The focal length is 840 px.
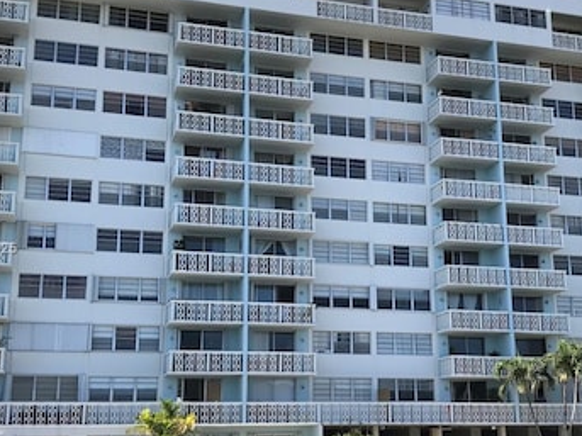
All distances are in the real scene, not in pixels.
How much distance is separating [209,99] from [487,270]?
18.9 m

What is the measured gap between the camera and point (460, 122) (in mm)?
52390

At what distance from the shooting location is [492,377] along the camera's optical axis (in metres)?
46.7

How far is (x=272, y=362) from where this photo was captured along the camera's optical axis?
4395cm

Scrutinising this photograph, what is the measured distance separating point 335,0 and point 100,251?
21118 mm

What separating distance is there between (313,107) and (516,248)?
49.0 ft

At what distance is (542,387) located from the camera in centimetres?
4795

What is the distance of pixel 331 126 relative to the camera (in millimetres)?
50810

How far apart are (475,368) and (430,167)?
503 inches

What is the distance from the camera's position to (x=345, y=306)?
47.8 m

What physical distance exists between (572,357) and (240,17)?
27.0 metres

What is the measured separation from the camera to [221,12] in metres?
49.7

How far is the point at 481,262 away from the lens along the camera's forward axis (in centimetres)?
5060

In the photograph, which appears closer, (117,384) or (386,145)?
(117,384)

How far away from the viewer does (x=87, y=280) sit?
44.6m

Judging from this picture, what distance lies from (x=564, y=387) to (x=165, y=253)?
23.6 m

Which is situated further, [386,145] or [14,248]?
[386,145]

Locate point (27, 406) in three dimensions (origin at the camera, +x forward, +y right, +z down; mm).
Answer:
(40033, -12293, 8842)

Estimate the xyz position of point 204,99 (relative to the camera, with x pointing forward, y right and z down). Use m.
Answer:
(48.81, -4.90, -6.76)

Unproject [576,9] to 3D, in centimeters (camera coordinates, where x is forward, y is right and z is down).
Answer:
(5521, 1885, -1380)
